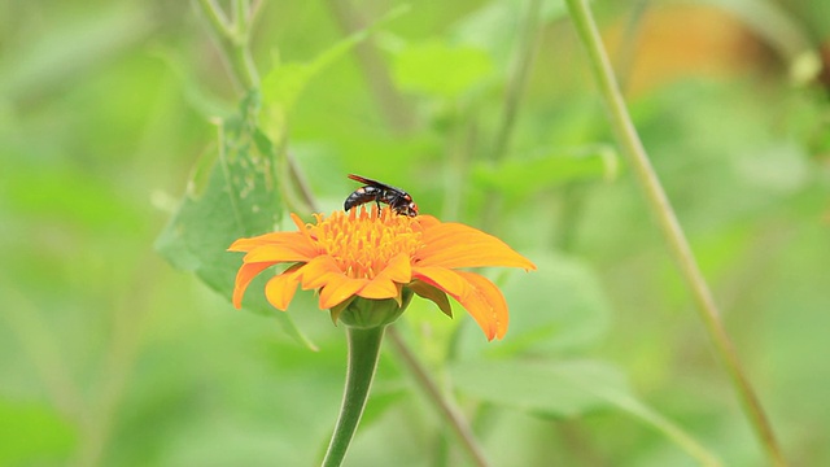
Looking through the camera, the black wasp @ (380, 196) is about 349 mm away.
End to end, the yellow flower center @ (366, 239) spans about 23 mm.
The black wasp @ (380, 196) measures 5 mm across.
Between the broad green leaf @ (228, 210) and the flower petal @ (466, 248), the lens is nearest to the flower petal.
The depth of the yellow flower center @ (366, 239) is 336 mm.
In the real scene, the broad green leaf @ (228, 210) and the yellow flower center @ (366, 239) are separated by 51 mm, point to point.
